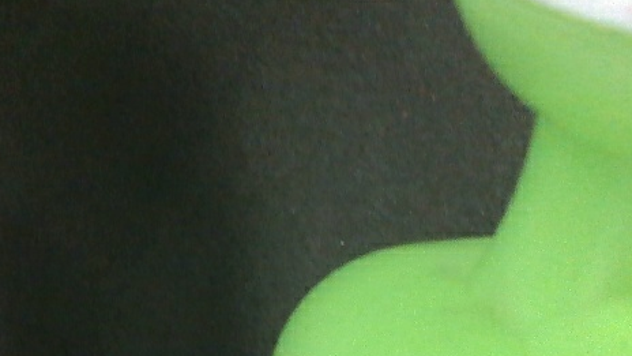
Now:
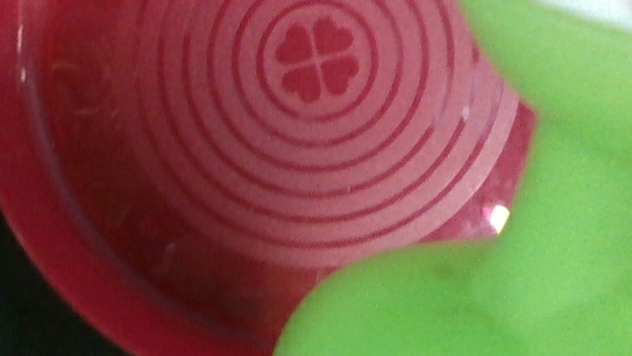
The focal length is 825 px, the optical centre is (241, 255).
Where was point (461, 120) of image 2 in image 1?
out of view
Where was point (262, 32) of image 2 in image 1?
out of view
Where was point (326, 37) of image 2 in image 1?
out of view
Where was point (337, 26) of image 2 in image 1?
out of view
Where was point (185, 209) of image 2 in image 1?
out of view
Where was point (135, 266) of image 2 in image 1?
out of view
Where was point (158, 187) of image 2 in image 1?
out of view
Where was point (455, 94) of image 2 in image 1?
out of view
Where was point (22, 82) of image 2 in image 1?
out of view
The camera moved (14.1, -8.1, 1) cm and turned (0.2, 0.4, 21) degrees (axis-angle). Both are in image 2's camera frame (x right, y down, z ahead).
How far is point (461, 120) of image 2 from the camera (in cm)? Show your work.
Match in image 1: out of view, so can't triangulate
Depth by eye ≈ 23.0 cm
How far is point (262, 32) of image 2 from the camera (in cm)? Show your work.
Match in image 1: out of view, so can't triangulate
Depth by eye ≈ 23.0 cm
